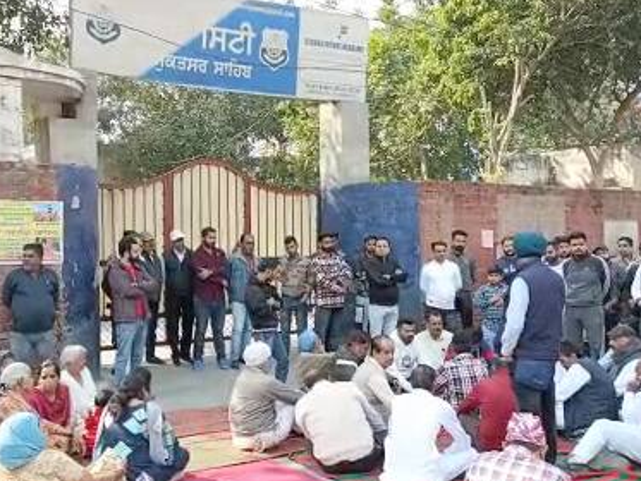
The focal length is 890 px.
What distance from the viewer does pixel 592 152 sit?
18.4m

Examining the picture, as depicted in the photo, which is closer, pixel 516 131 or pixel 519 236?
pixel 519 236

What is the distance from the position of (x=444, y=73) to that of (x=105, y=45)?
7.68m

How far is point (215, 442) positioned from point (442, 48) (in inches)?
401

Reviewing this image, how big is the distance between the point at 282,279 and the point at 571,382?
392 cm

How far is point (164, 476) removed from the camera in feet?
18.9

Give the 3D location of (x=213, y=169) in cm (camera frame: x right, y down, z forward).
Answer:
(-132, -88, 1100)

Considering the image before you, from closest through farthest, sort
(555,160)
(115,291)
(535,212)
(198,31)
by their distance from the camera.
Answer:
1. (115,291)
2. (198,31)
3. (535,212)
4. (555,160)

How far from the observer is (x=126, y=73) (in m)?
9.86

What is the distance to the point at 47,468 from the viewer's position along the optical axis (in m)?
4.65

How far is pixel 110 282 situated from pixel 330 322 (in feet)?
8.28

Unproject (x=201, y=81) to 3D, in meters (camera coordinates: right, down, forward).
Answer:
(-1.41, -1.88, 10.50)

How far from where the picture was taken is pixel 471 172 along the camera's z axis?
2312cm

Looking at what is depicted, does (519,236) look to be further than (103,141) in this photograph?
No

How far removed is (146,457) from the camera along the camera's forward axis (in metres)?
5.65

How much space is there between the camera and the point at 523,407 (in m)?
6.03

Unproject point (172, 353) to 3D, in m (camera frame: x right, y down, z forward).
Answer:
(-1.74, 1.32, 10.34)

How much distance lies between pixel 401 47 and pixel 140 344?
43.8ft

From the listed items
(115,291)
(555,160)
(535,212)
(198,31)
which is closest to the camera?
(115,291)

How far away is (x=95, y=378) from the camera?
933cm

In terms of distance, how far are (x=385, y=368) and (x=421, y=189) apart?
5.15 meters

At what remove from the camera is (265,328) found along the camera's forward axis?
30.3ft

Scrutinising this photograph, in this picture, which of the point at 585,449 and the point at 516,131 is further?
the point at 516,131
